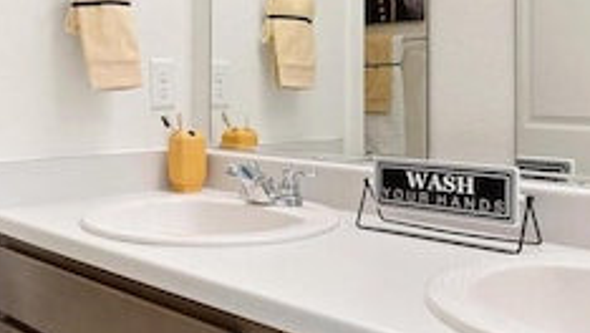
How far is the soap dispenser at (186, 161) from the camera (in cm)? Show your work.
Edges: (178, 120), (178, 192)
Real span ≈ 16.5 cm
Span in the image = 192 - 120 = 72 px
Focal length ≈ 770 px
Depth = focal length * real span / span in the image = 770 * 16.5 / 72 = 176.5 cm
